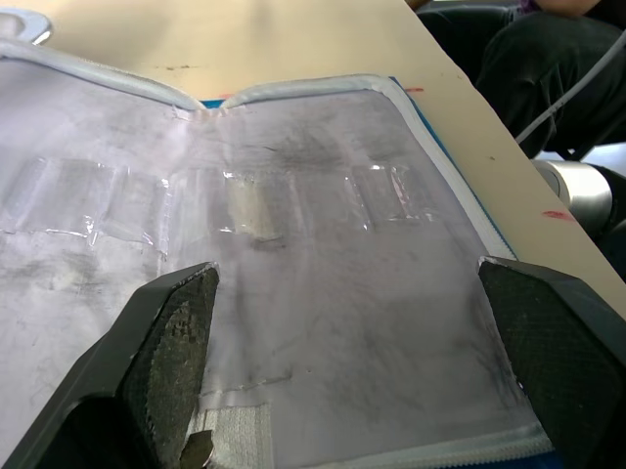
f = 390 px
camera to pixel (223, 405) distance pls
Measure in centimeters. It's roughly 8 centimeters from the lens.
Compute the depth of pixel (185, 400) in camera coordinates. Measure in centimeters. The camera is 7 centimeters from pixel (185, 400).
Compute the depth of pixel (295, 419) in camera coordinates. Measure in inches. The camera is 3 inches from pixel (295, 419).
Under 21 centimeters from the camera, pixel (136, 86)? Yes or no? yes
